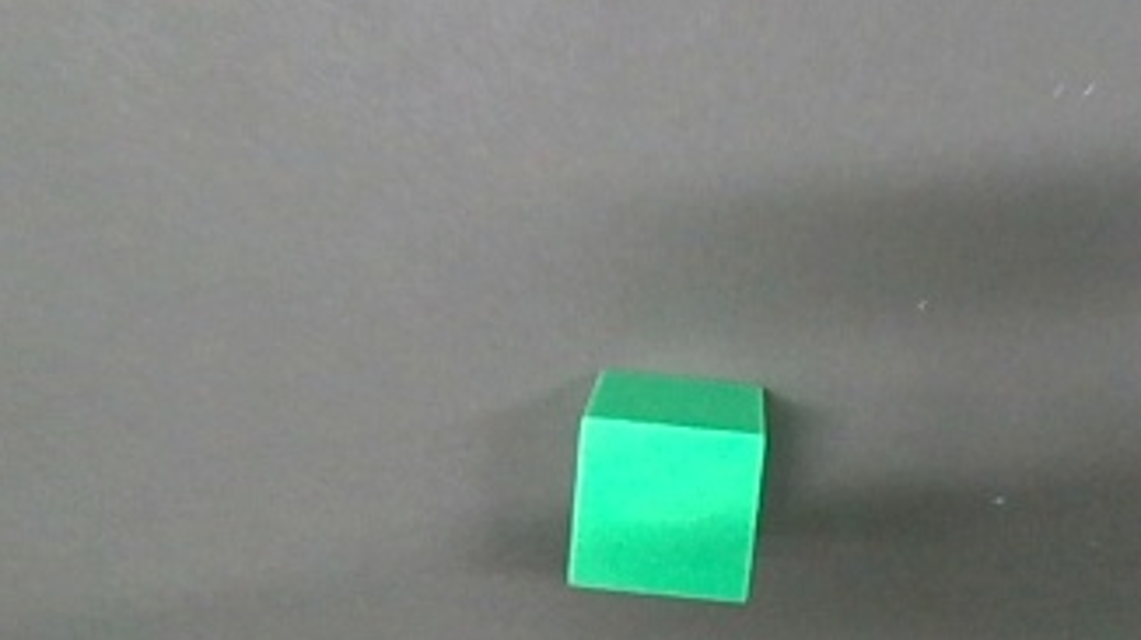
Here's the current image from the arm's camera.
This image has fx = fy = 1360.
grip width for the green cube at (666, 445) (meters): 0.034
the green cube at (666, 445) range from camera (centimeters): 25.7
